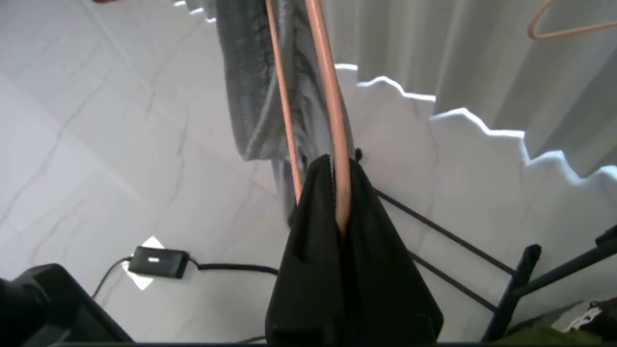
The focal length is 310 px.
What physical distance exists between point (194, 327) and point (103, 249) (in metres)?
0.556

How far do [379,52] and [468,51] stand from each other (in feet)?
1.374

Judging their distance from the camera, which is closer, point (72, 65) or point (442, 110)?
point (442, 110)

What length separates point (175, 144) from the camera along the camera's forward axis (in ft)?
5.184

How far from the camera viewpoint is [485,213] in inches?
45.17

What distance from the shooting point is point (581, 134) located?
3.554ft

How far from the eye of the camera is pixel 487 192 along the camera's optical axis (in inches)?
46.88

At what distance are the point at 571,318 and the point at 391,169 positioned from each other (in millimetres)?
802

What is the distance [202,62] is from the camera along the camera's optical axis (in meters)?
1.905

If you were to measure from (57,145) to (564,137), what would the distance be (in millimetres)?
2384

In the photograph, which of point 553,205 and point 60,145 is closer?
point 553,205

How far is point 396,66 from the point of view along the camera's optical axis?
4.770 feet

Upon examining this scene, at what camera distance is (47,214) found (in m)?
1.428

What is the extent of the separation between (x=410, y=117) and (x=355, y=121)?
253 millimetres

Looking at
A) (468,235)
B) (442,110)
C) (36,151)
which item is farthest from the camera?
(36,151)

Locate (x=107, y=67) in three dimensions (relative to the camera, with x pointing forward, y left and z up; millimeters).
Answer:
(2028, 1319, 699)

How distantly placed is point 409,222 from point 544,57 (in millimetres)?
704

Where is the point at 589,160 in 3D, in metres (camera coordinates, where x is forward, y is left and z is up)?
(1.108, -1.019, 0.048)

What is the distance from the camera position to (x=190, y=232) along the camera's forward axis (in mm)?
1284

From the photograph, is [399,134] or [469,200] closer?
[469,200]

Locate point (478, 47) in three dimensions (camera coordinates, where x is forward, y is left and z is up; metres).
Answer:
(1.126, -0.626, 0.461)

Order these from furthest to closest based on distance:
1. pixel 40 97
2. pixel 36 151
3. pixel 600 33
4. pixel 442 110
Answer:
pixel 40 97 > pixel 36 151 > pixel 442 110 > pixel 600 33

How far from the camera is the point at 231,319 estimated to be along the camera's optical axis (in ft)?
3.508
